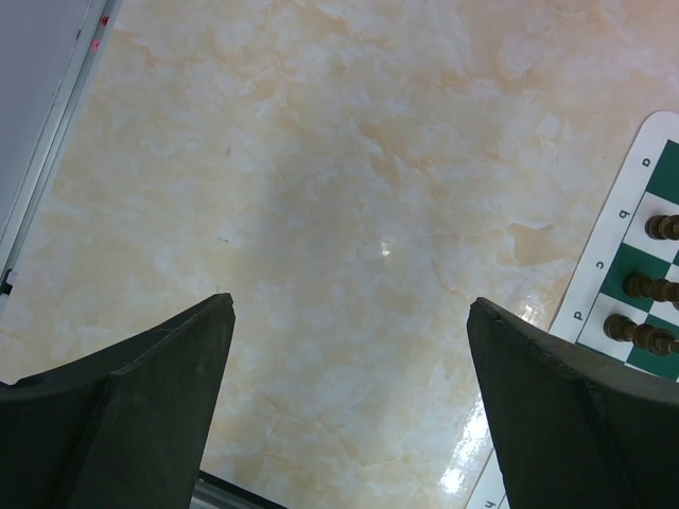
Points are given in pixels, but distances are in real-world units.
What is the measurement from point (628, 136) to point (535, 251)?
98 millimetres

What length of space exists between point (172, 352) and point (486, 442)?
0.260 metres

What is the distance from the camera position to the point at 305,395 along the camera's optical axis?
0.958ft

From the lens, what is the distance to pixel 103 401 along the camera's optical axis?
0.073m

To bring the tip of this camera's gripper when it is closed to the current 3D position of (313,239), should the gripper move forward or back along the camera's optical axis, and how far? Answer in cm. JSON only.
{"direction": "forward", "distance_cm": 13.6}

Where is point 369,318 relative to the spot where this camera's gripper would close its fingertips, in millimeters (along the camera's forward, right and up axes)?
(138, 16, -25)

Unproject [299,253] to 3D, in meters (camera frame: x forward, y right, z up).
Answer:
(0.286, -0.031, 0.001)

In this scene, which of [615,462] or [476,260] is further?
[476,260]

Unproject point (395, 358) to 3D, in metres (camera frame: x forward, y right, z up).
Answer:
(0.288, 0.035, -0.072)

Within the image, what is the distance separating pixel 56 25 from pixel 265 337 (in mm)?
268

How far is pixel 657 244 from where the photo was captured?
27.6 cm

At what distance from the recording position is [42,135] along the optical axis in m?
0.295

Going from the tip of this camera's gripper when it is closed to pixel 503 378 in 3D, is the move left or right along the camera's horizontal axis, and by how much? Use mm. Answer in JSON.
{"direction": "right", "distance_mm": 43}

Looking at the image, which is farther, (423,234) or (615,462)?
(423,234)

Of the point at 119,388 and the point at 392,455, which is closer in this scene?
the point at 119,388

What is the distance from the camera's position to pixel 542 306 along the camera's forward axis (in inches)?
11.11

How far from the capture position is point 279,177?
28.3cm

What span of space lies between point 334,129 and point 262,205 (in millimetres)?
71

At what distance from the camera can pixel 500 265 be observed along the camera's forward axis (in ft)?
0.924

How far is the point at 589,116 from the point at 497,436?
243 mm

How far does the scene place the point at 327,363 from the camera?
290 mm

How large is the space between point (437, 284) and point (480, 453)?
12.4 centimetres

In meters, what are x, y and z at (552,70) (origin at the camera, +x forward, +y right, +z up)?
(0.273, 0.138, 0.123)

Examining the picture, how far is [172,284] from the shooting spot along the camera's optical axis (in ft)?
0.953

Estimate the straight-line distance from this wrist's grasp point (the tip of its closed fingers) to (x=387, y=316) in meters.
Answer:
0.142
